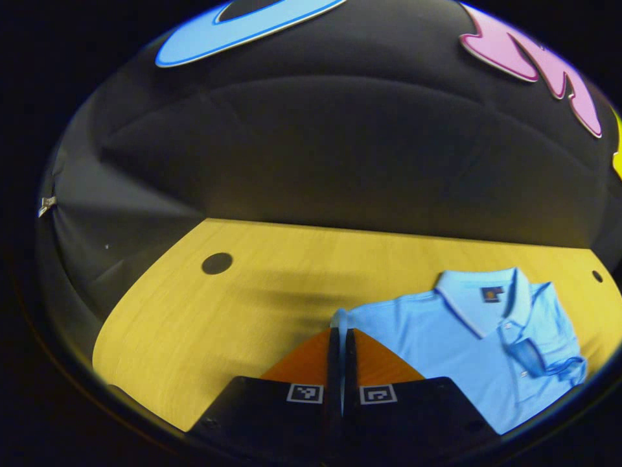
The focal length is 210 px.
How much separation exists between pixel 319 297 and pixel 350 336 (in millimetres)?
91

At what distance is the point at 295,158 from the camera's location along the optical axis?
229 mm

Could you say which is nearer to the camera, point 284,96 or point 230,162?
point 284,96

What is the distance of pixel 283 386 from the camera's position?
0.208 feet

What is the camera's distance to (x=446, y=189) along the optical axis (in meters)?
0.208

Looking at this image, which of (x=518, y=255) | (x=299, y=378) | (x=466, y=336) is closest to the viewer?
(x=299, y=378)

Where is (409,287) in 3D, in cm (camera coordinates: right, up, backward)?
(11.0, -7.1, -21.3)

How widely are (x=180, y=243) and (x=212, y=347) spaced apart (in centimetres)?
23.5

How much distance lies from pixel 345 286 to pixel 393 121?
7.99 inches

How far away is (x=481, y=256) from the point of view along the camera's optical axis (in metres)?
0.234

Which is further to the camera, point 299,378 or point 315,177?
point 315,177

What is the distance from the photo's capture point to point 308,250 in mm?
277

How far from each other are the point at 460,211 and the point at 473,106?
163 millimetres

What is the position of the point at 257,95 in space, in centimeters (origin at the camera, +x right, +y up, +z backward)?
(-6.7, 16.6, -17.2)

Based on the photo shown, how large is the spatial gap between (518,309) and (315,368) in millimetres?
263

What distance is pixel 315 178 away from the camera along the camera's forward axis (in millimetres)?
247

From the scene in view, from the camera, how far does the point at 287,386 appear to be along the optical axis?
64 millimetres

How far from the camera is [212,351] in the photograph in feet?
0.503

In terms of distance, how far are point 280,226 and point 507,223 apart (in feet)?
1.201

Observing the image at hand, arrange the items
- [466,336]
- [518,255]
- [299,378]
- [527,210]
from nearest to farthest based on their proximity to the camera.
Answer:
[299,378] < [466,336] < [527,210] < [518,255]

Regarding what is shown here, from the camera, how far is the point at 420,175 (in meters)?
0.206

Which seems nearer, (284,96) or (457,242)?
(284,96)

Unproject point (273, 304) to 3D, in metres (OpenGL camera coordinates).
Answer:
(-0.041, -0.083, -0.206)
